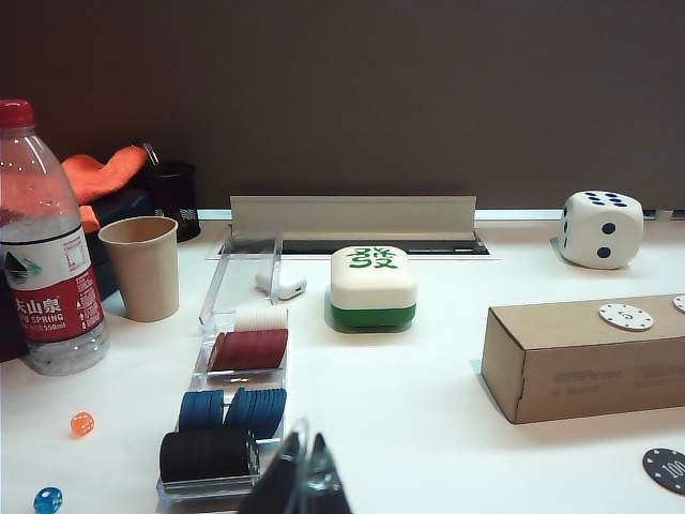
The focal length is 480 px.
### How far in front of the tool tip does the paper cup at (139, 243) sit along the tool axis, ignoring sideways offset? Report lengths in millimetres.
About 347 mm.

### What is the Euclidean distance from the gripper fingertips to the bottle at (44, 251)? Report lengths in millimetres.
About 372 mm.

### Left or right: which way must the jaws travel to line up with the paper cup at (139, 243)?
Left.

